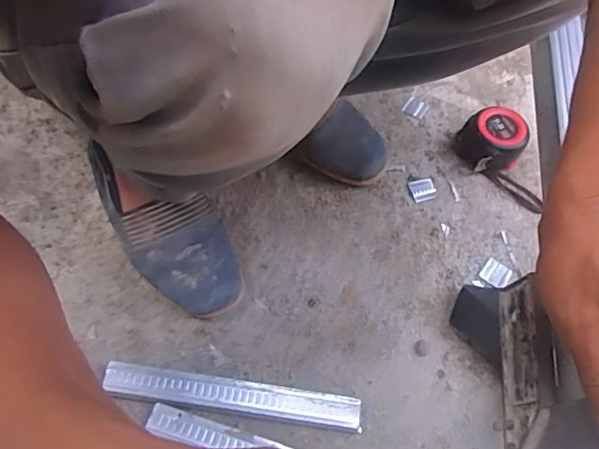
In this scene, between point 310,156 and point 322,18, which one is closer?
point 322,18

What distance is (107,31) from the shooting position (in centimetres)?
19.3

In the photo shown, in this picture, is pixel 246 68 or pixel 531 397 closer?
pixel 246 68

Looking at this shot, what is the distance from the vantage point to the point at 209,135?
22.0cm

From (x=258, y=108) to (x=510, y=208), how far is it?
0.49 metres

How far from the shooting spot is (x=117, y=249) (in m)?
0.56

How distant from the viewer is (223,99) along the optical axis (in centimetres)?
19.9

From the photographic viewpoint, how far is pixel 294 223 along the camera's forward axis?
59.5cm

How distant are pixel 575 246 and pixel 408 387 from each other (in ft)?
0.93

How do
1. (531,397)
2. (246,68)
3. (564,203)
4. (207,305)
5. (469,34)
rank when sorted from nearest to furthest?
1. (246,68)
2. (564,203)
3. (531,397)
4. (469,34)
5. (207,305)

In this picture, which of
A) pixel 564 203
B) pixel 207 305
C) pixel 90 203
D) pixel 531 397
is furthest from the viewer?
pixel 90 203

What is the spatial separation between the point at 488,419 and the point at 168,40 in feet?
1.49

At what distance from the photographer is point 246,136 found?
0.22 metres

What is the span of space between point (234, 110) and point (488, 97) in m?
0.60

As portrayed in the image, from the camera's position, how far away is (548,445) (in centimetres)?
30.4

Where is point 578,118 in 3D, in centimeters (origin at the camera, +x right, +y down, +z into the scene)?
(15.0, -5.7, 28.4)

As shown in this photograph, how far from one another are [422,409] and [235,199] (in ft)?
0.98

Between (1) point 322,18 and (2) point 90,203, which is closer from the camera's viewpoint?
(1) point 322,18

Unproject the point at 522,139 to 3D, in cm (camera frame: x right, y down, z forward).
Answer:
(26.3, -10.0, 62.4)

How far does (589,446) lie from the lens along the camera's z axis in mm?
275

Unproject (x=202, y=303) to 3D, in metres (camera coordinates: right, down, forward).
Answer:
(-0.093, 0.075, 0.506)

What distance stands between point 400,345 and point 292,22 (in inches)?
15.89

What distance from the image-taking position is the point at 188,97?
20.0cm
